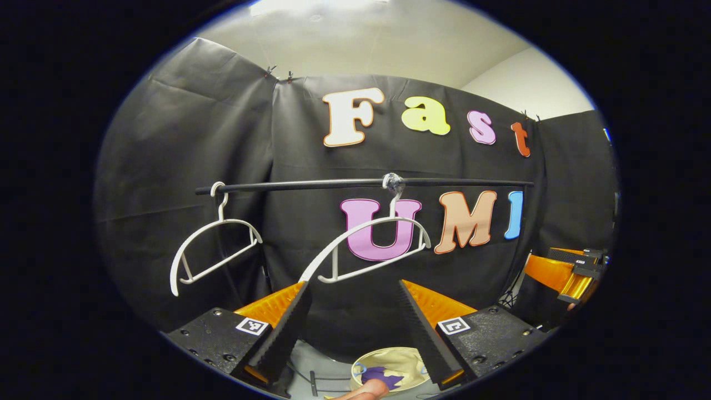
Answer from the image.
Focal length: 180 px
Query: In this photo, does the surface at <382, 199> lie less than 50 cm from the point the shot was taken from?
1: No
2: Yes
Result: 1
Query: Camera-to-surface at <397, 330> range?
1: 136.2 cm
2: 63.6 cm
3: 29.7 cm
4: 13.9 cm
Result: 2
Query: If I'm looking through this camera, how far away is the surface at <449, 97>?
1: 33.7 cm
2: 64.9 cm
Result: 2
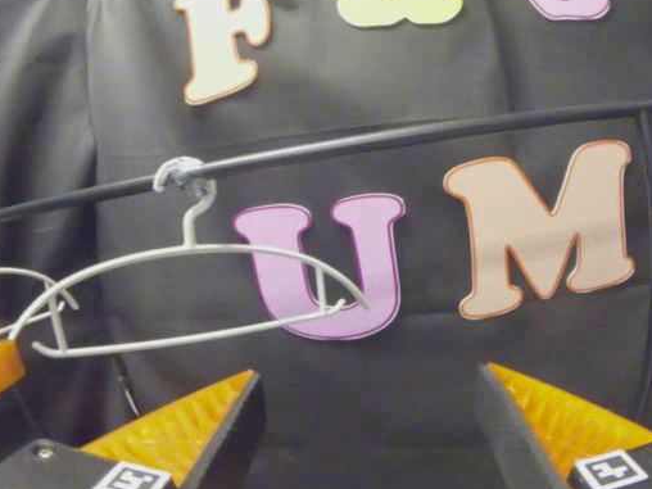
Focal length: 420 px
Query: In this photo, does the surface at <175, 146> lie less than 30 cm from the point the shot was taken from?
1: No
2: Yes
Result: 1
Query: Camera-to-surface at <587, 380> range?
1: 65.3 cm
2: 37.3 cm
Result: 1
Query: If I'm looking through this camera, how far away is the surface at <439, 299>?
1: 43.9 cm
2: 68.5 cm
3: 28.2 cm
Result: 2
